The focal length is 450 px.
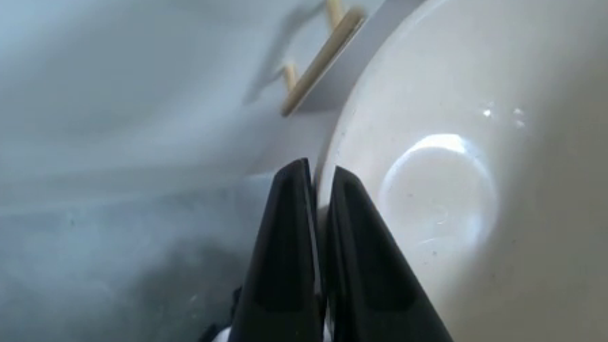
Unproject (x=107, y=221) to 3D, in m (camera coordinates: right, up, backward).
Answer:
(-0.359, -0.093, -0.782)

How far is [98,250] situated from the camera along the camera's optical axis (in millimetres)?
769

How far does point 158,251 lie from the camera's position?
0.807 metres

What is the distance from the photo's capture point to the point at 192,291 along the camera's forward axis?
0.820 meters

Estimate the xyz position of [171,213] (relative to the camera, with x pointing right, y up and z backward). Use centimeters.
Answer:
(-25.3, -8.2, -82.6)

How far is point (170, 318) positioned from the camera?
2.621ft

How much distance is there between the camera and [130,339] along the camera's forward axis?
76.9 cm

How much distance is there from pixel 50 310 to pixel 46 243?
0.381ft

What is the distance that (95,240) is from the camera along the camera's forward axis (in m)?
0.770

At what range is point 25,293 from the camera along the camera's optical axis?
0.718 meters

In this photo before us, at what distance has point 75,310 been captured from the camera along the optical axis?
0.743m

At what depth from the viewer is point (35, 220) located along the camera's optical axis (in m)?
0.741

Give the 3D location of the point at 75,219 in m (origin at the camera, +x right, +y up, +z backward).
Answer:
(-0.410, -0.086, -0.764)
